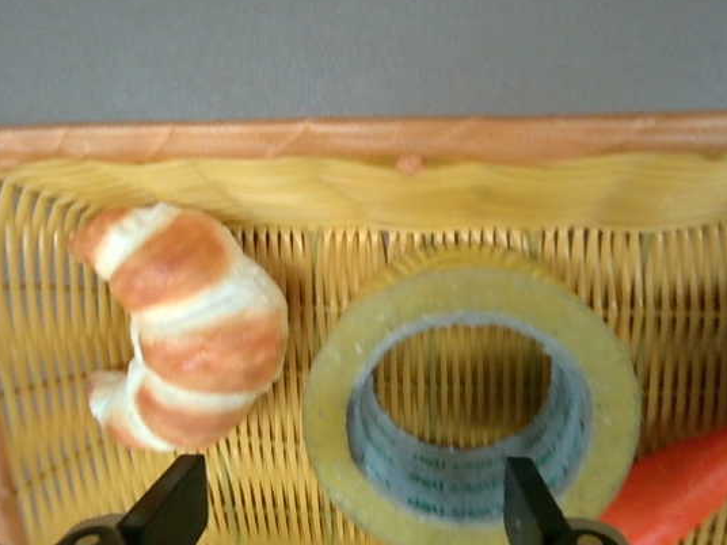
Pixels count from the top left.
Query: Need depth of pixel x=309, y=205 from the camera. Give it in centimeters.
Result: 19.6cm
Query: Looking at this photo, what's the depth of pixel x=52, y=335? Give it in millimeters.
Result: 210mm
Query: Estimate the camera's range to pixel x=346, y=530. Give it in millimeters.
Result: 247mm
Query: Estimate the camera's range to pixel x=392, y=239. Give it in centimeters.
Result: 21.5cm
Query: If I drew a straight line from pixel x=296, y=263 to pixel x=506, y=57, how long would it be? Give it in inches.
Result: 4.5in
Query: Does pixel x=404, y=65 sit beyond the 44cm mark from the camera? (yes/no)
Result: no
